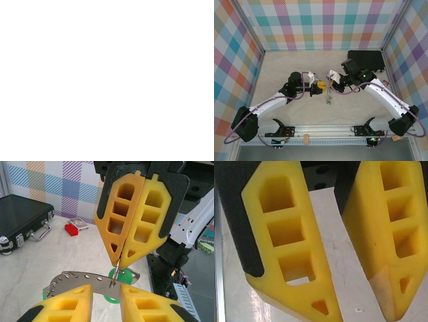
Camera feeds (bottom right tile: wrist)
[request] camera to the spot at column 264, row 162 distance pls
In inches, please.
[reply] 3.7in
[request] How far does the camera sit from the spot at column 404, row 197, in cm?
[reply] 10.2cm
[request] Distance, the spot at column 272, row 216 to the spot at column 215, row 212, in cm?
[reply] 37.7cm
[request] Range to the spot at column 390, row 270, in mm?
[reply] 100mm
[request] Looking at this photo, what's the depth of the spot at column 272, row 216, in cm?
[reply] 9.3cm
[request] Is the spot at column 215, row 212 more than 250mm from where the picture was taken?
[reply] yes
